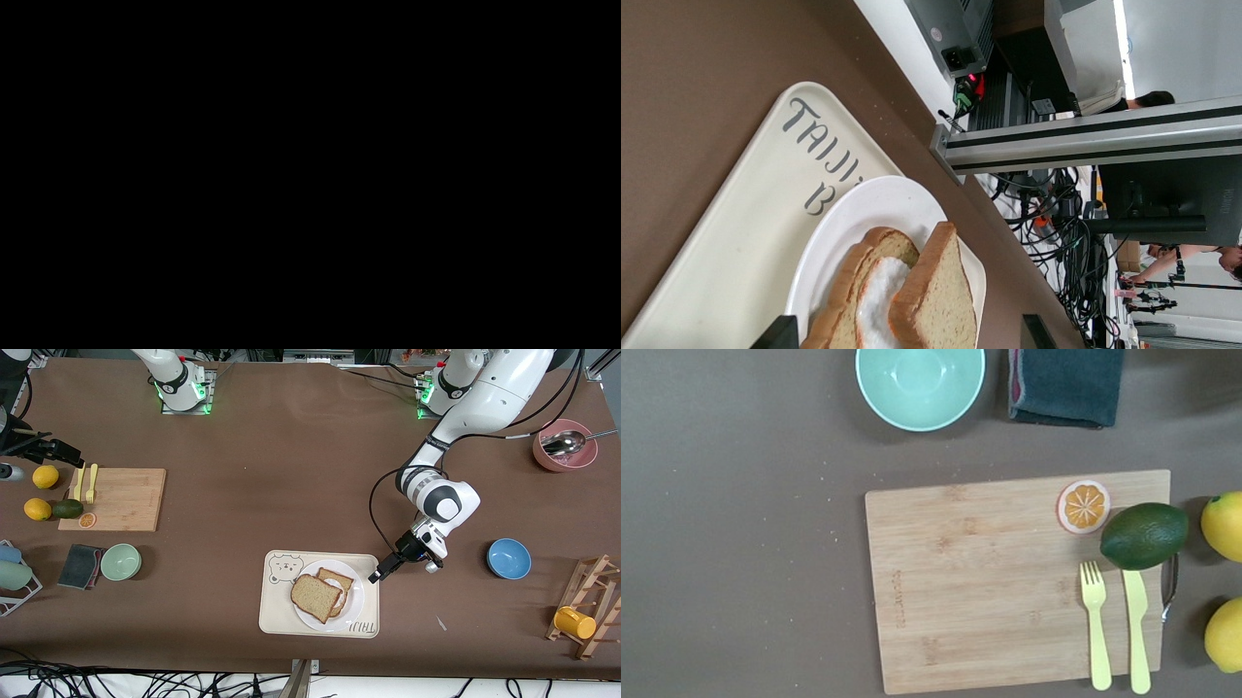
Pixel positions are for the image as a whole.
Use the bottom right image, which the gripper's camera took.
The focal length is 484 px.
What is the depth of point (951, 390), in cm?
48.1
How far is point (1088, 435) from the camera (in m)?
0.518
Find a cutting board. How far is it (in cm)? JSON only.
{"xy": [992, 587], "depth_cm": 54.2}
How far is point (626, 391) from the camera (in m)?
0.499
